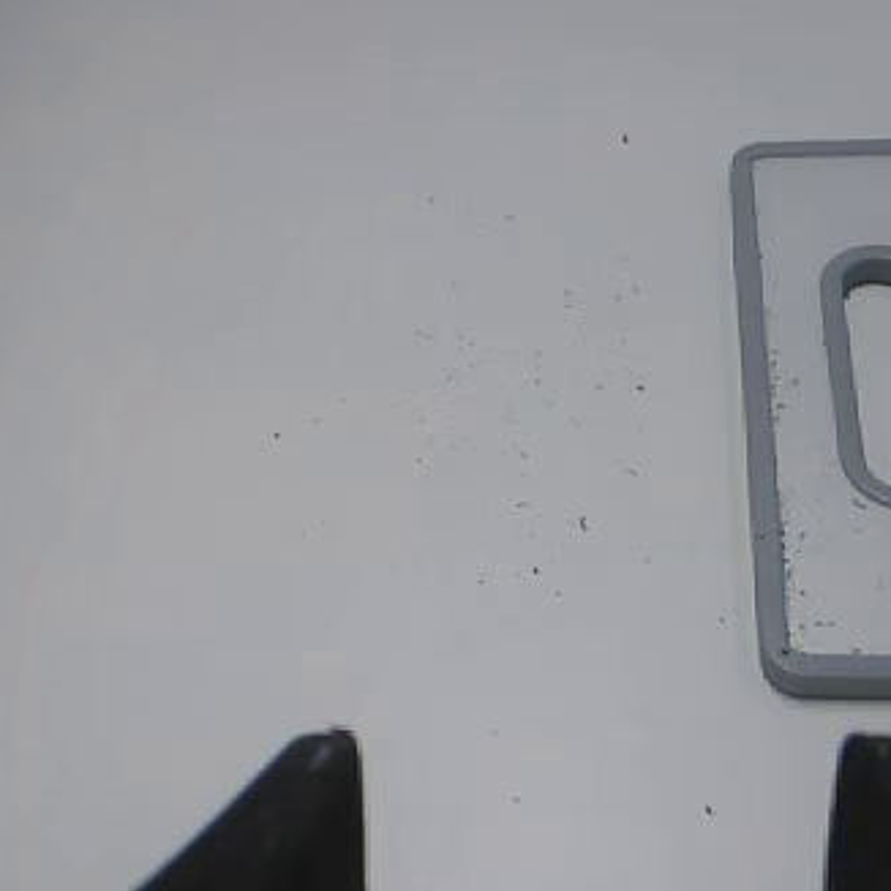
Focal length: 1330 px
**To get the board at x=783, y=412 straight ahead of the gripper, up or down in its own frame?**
down

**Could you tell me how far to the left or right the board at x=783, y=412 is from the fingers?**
6.3 cm to the right

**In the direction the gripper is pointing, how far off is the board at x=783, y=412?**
30.3 cm

